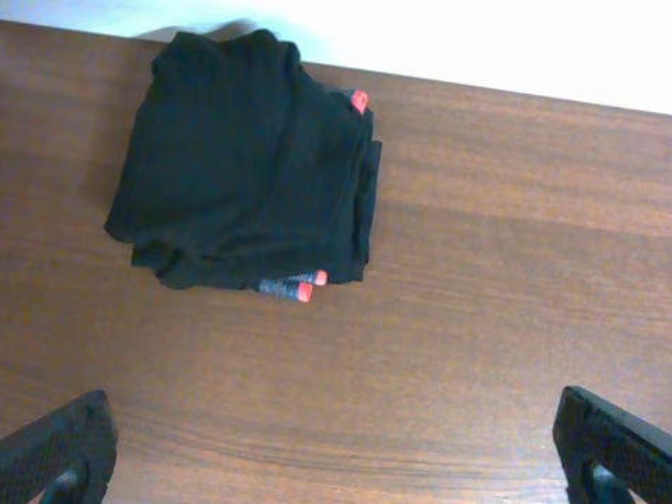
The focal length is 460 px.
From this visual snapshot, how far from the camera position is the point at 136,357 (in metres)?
0.432

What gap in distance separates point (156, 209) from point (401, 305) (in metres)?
0.245

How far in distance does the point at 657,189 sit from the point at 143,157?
533 mm

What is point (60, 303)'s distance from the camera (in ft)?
1.442

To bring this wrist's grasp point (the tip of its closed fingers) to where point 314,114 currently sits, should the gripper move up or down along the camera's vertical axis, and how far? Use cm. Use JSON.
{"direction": "up", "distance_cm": 15.7}

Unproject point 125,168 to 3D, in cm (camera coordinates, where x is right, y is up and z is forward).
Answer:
(-18.5, 7.3, 40.1)

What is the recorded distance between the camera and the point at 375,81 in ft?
1.664

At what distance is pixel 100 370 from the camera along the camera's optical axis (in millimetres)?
428

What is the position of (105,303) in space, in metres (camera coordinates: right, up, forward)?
(-0.223, -0.049, 0.441)

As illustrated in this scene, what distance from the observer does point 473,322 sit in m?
0.454

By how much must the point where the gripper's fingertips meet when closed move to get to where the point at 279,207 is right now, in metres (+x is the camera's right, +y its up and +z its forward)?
(-0.049, 0.072, 0.300)

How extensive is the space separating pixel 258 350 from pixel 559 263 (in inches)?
12.64

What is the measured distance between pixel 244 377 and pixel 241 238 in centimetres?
13.4

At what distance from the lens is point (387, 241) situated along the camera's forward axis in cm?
46.8

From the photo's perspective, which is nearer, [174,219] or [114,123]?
[174,219]

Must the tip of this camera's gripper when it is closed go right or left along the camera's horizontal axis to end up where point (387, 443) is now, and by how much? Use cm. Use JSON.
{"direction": "right", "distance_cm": 4.8}

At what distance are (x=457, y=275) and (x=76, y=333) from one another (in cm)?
37.7

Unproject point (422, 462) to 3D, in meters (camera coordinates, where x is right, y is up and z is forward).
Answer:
(0.081, -0.197, 0.423)

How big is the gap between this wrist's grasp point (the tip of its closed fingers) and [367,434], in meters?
0.360

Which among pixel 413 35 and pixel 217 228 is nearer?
pixel 217 228

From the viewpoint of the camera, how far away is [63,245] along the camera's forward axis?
1.480 feet

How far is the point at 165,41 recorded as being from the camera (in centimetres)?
50.3

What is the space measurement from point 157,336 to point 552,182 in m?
0.439

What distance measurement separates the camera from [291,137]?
1.318ft

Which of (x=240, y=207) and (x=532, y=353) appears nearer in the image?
(x=240, y=207)
